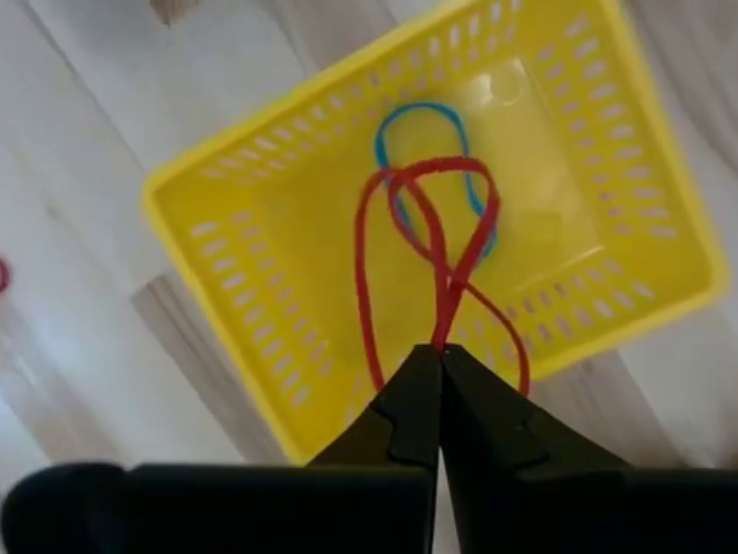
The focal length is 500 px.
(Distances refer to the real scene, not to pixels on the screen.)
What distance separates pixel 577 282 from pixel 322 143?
0.115m

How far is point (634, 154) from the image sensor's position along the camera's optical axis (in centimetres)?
15.3

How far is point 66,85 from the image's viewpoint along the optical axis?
0.219 meters

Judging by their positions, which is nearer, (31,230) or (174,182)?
(174,182)

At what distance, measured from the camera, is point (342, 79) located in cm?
14.8

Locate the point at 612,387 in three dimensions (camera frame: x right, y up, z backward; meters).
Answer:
(0.107, -0.048, -0.212)

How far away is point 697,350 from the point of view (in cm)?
20.4

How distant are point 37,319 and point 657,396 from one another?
0.287 m

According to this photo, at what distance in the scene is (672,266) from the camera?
6.17 inches

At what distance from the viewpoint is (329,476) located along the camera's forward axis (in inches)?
1.35

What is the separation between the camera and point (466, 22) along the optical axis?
148 millimetres

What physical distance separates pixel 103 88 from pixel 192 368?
12.9 centimetres

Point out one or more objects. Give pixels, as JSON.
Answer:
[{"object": "blue band", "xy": [428, 125]}, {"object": "red rubber band", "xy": [440, 277]}]

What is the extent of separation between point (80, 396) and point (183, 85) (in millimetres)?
157

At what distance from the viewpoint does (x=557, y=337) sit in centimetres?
16.6

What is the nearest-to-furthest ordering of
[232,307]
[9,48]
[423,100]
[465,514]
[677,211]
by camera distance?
[465,514] < [677,211] < [232,307] < [423,100] < [9,48]

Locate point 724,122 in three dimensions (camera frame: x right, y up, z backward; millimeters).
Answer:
(138, 60, -186)

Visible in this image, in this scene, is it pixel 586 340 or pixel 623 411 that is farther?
pixel 623 411
